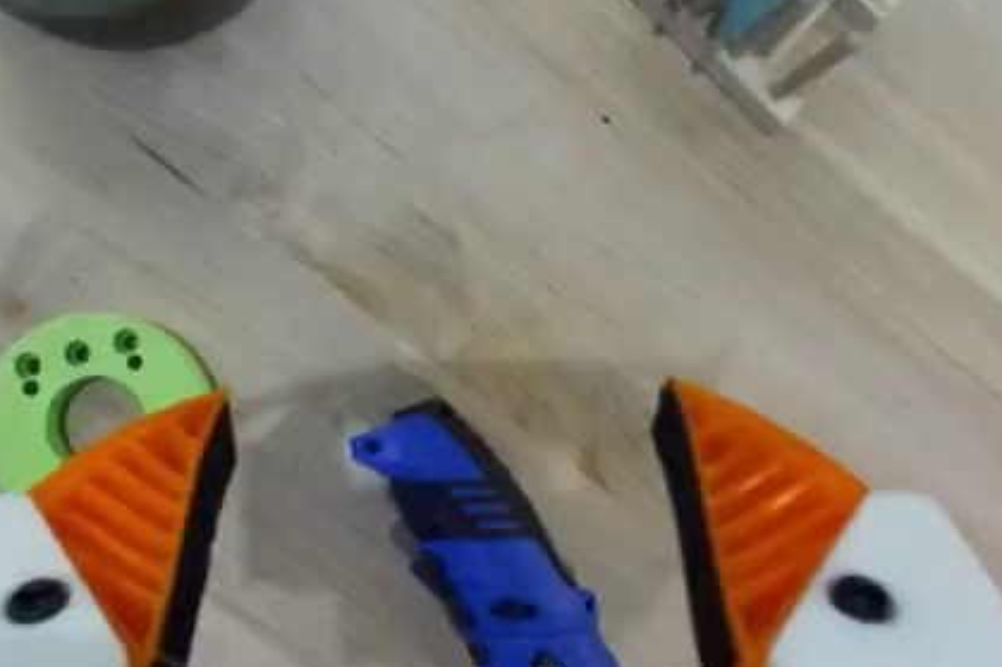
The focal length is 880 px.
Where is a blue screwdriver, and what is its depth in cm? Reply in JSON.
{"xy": [501, 579], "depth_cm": 34.0}
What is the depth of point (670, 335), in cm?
39.4
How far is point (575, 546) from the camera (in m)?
0.386
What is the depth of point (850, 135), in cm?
40.9
